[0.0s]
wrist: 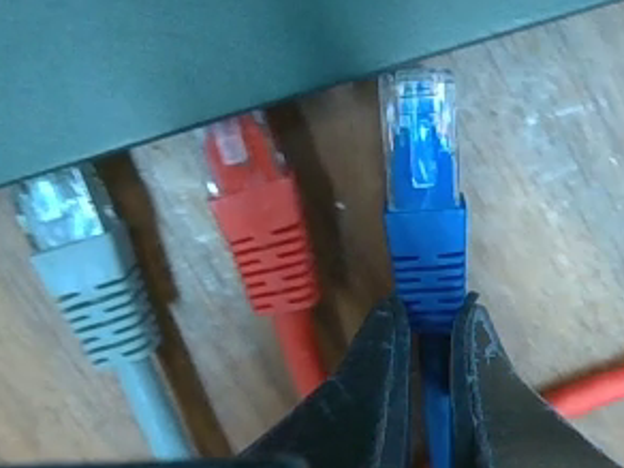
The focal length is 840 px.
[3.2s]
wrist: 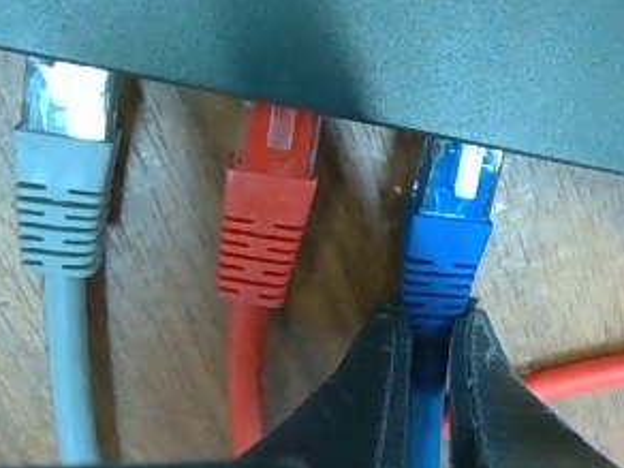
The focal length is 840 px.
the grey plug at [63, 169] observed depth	128 millimetres
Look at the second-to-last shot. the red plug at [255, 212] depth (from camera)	134 millimetres
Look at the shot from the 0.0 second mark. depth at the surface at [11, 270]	155 millimetres
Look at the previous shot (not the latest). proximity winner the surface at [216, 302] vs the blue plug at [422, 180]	the blue plug at [422, 180]
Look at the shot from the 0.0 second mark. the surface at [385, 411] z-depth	94 millimetres
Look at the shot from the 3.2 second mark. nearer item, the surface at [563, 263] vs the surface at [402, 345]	the surface at [402, 345]
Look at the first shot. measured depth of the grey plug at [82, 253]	136 millimetres
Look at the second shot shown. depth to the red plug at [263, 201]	133 millimetres
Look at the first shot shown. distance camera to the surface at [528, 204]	149 millimetres
